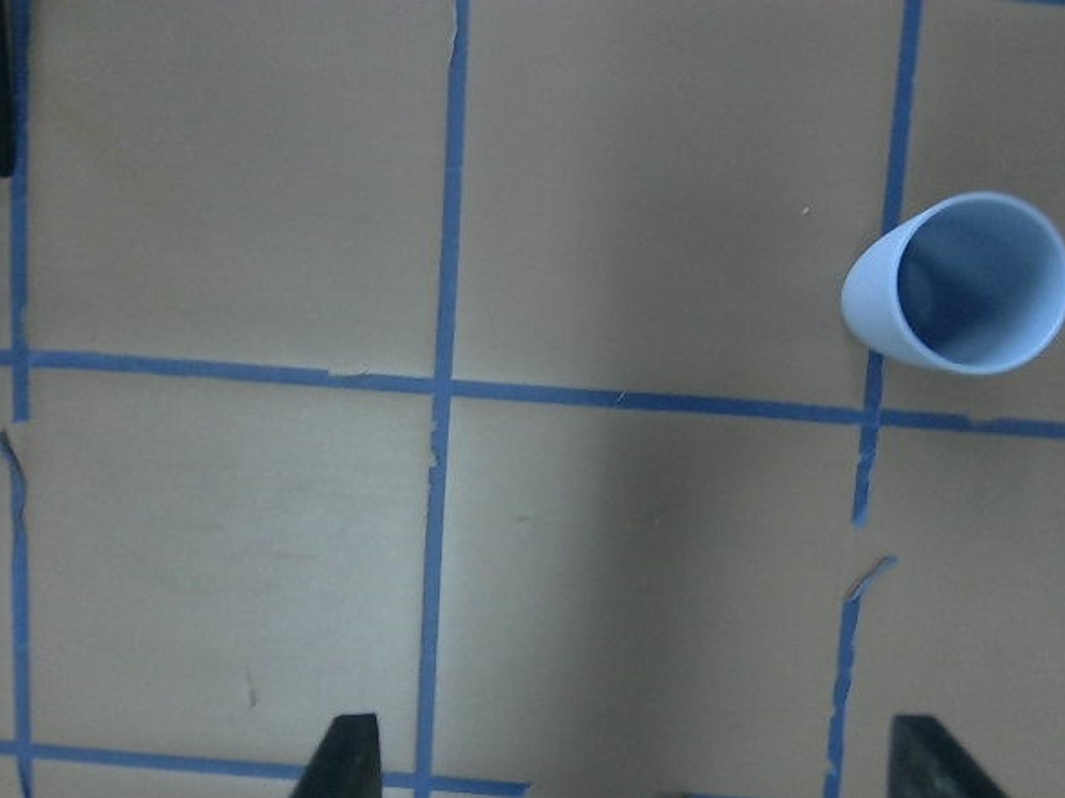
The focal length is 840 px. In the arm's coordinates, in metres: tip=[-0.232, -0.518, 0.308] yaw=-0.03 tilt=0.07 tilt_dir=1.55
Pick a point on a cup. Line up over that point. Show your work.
Cup: at (961, 292)
Where the gripper would land: (590, 512)
Offset right in the image ≈ 0.195 m
Offset up in the image ≈ 0.117 m
Image right, in the arm's axes = (cos(yaw), sin(yaw)) = (cos(-0.03), sin(-0.03)) = (1.000, -0.030)
Image up, in the arm's axes = (-sin(yaw), cos(yaw)) = (0.030, 1.000)
Move = offset right × image right + offset up × image up = 0.195 × (1.000, -0.030) + 0.117 × (0.030, 1.000) = (0.199, 0.111) m
New position = tip + move = (-0.232, -0.518) + (0.199, 0.111) = (-0.033, -0.407) m
Length of the move = √(0.199² + 0.111²) = 0.228 m
Lined up already (within 0.02 m)? 0.228 ≥ 0.02, so no
